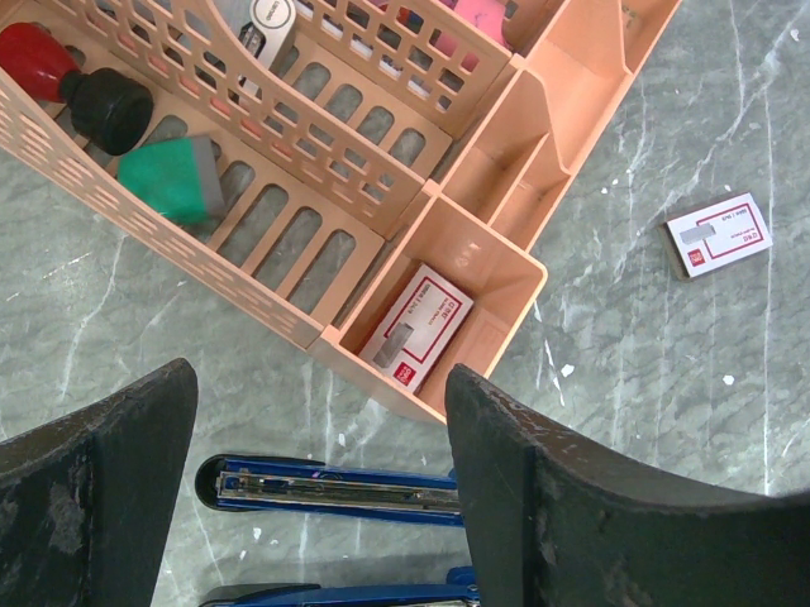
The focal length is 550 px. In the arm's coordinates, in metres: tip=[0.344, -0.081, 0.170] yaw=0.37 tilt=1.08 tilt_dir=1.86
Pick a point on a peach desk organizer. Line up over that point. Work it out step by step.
Peach desk organizer: pixel (561, 68)
Going straight down, the gripper lands at: (287, 391)
Error right in the image ≈ 0.161 m
Error up in the image ≈ 0.197 m
Image right, in the arm's axes = (cos(yaw), sin(yaw)) = (cos(0.37), sin(0.37)) = (0.932, 0.362)
Image up, in the arm's axes = (-sin(yaw), cos(yaw)) = (-0.362, 0.932)
Move = error right × image right + error up × image up = 0.161 × (0.932, 0.362) + 0.197 × (-0.362, 0.932) = (0.079, 0.242) m
New position = tip + move = (0.344, -0.081) + (0.079, 0.242) = (0.423, 0.161) m
Distance to move = √(0.079² + 0.242²) = 0.255 m
Lined up before the move (within 0.02 m)? 0.255 ≥ 0.02, so no
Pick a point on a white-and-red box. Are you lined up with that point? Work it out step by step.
White-and-red box: pixel (427, 315)
Going straight down, the gripper lands at: (287, 391)
Error right in the image ≈ 0.076 m
Error up in the image ≈ 0.042 m
Image right, in the arm's axes = (cos(yaw), sin(yaw)) = (cos(0.37), sin(0.37)) = (0.932, 0.362)
Image up, in the arm's axes = (-sin(yaw), cos(yaw)) = (-0.362, 0.932)
Move = error right × image right + error up × image up = 0.076 × (0.932, 0.362) + 0.042 × (-0.362, 0.932) = (0.056, 0.067) m
New position = tip + move = (0.344, -0.081) + (0.056, 0.067) = (0.400, -0.014) m
Distance to move = √(0.056² + 0.067²) = 0.087 m
Lined up (within 0.02 m)? 0.087 ≥ 0.02, so no
